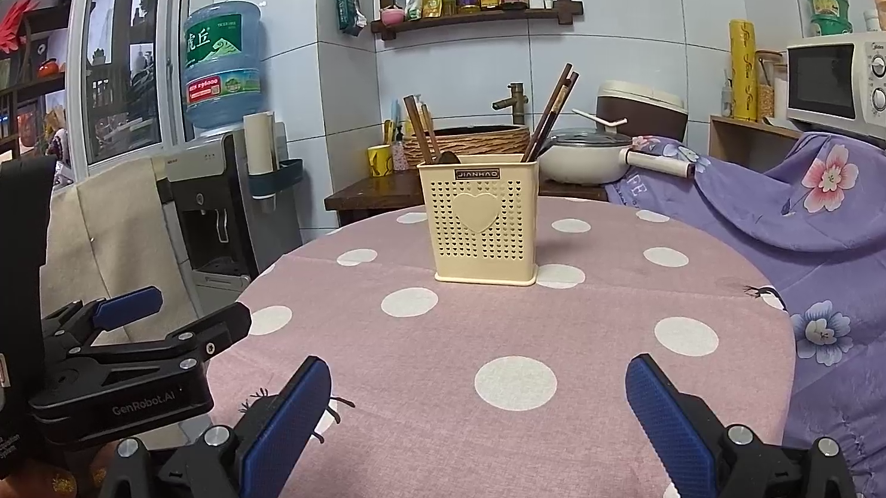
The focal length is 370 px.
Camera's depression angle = 22 deg
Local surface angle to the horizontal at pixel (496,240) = 89 deg
